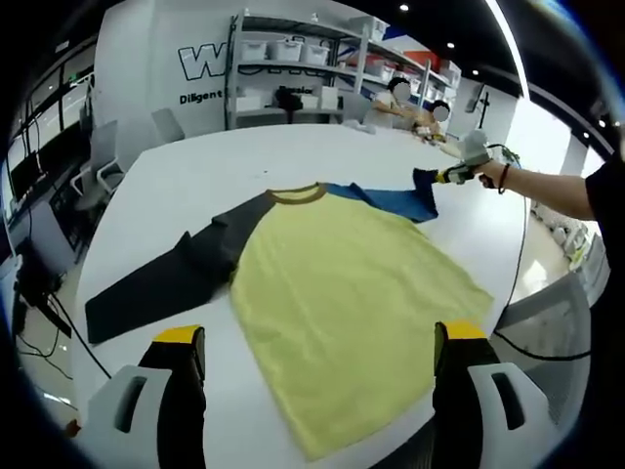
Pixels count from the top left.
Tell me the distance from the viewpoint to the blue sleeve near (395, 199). 473 mm
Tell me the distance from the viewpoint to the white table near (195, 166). 530 mm
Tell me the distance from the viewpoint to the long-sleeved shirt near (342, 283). 274 mm
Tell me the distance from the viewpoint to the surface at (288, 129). 935 mm
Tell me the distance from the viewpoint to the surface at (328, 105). 2198 mm
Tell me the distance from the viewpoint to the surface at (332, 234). 350 mm
